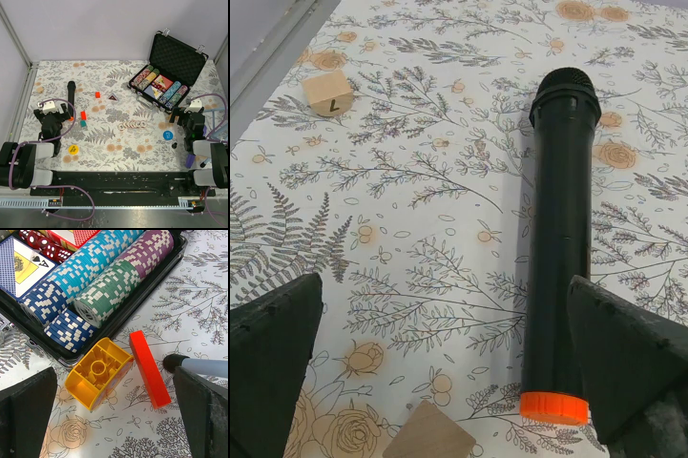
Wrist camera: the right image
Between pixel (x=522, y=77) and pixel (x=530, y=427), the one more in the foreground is pixel (x=530, y=427).
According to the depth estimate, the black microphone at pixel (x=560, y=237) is 23.6 cm from the camera.
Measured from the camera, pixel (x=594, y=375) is 12.3 cm away.
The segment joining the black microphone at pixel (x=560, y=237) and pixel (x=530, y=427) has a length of 10.2 cm.
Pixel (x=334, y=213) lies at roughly 27.7 cm from the camera.
